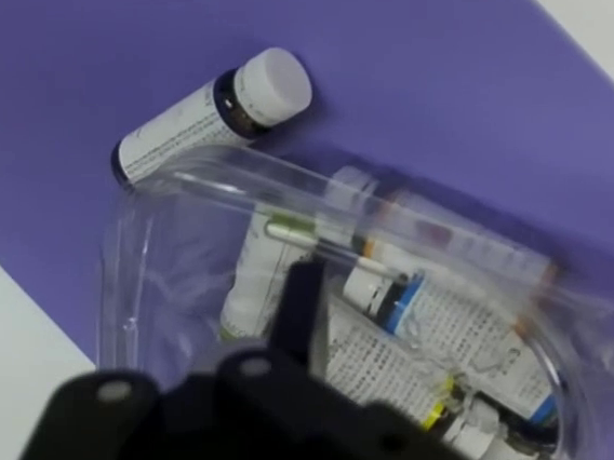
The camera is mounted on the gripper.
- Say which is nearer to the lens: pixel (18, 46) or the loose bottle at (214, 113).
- The loose bottle at (214, 113)
